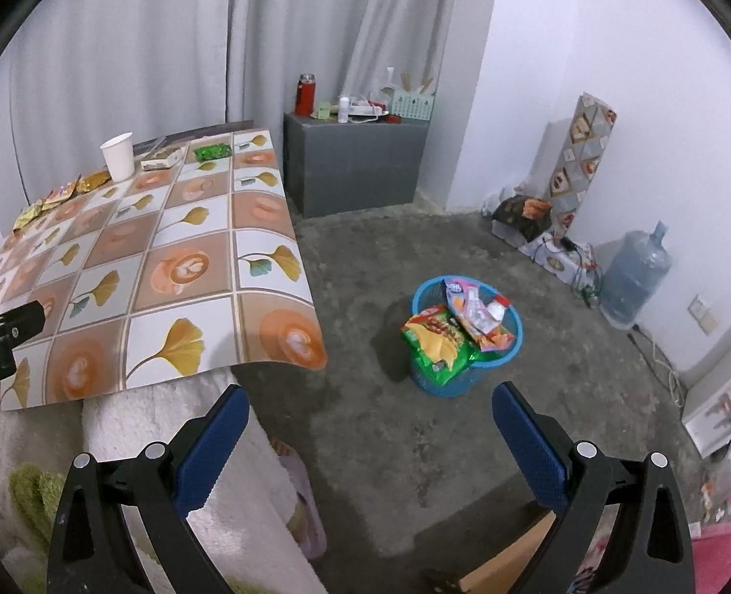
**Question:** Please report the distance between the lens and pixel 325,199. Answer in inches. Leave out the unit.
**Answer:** 46.4

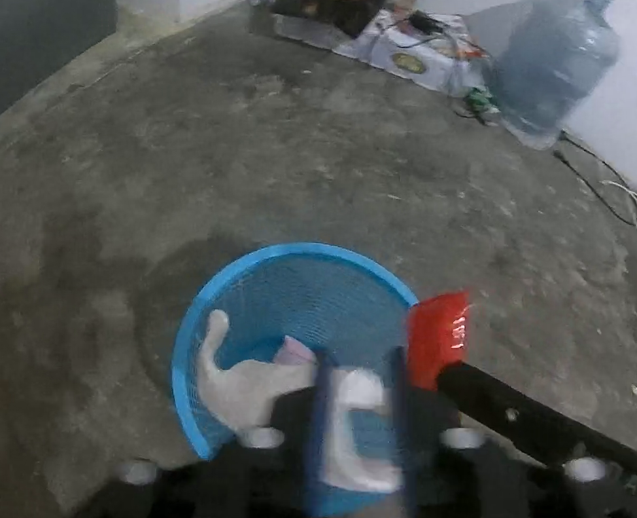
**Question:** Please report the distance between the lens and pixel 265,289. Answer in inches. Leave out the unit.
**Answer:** 16.7

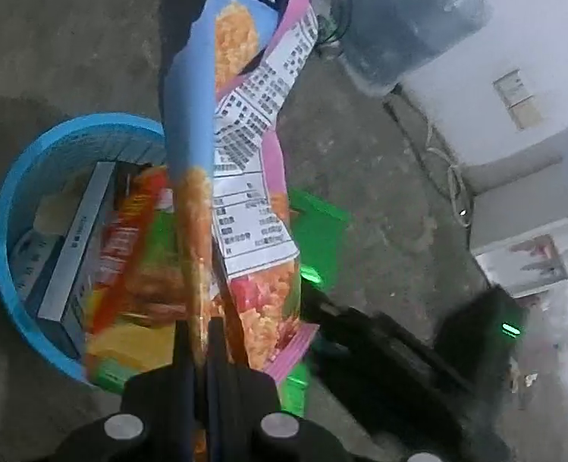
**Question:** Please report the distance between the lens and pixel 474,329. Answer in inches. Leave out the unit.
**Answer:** 10.5

